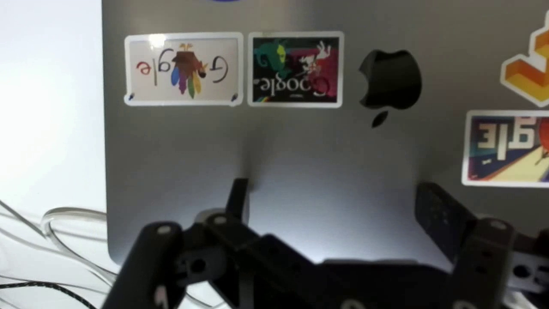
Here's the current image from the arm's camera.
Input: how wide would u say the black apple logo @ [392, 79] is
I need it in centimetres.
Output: About 2.6 centimetres
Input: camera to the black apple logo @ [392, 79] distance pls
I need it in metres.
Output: About 0.154 metres
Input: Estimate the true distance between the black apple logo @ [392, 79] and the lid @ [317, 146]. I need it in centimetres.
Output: About 4.9 centimetres
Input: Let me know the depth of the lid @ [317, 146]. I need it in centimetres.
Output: About 16.3 centimetres
